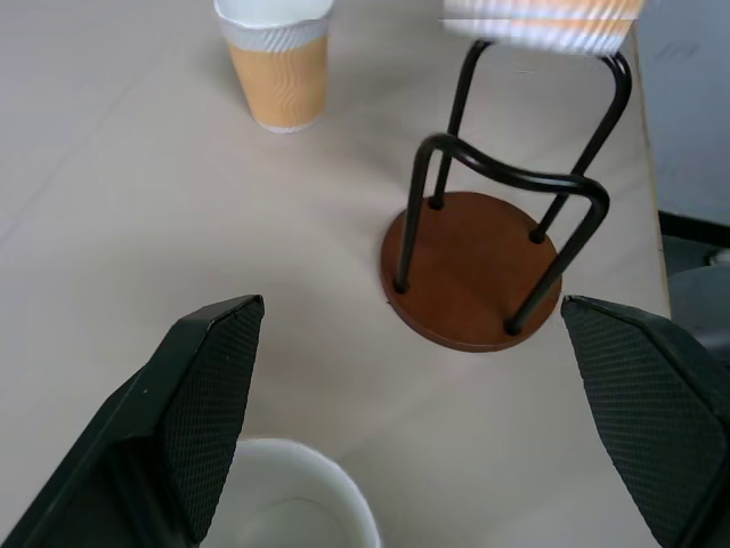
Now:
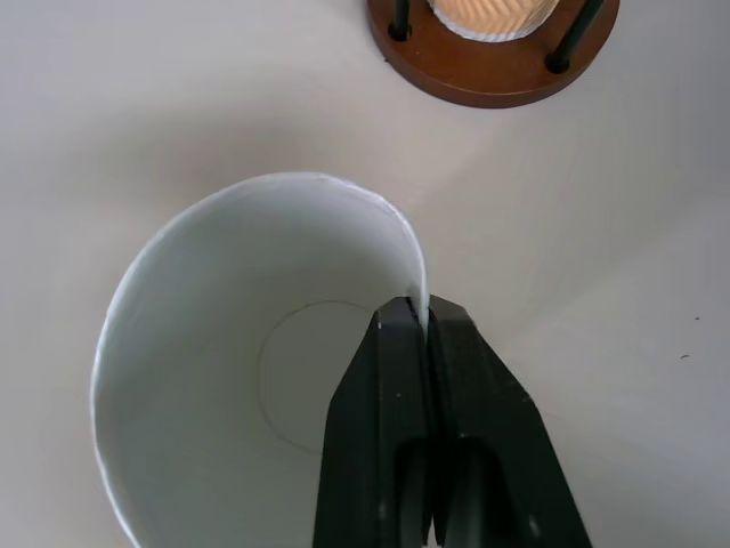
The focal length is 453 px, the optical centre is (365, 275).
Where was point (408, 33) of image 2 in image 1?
[406, 289]
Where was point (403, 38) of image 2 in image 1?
[402, 291]
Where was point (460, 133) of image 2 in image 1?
[435, 367]
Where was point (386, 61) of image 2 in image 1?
[388, 302]
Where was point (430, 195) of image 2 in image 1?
[405, 413]
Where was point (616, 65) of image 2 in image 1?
[557, 334]
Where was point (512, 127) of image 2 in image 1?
[475, 369]
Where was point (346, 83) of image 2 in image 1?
[356, 315]
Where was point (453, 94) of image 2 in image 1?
[433, 337]
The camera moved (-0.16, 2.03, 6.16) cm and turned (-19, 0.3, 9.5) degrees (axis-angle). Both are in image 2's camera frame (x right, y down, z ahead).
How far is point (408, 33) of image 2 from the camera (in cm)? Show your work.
Same point in image 1: (406, 289)
Lens distortion: small
Corrected for the turn = (406, 289) rotated by (19, -0.3, -9.5) degrees = (394, 128)
Disparity in y = 128 - 33 = 95 px
Pixels from centre = 128 - 275 = -147 px
Depth = (focal length * move down - pixels from centre * move ahead) / disparity = (453 * 2.03 - (-147) * 6.16) / 95 = (919.59 - (-905.52)) / 95 = 1825.11 / 95 = 19.2 cm
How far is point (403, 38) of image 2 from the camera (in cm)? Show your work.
Same point in image 1: (402, 291)
Lens distortion: small
Corrected for the turn = (402, 291) rotated by (19, -0.3, -9.5) degrees = (391, 131)
Disparity in y = 131 - 38 = 93 px
Pixels from centre = 131 - 275 = -144 px
Depth = (focal length * move down - pixels from centre * move ahead) / disparity = (453 * 2.03 - (-144) * 6.16) / 93 = (919.59 - (-887.04)) / 93 = 1806.63 / 93 = 19.4 cm
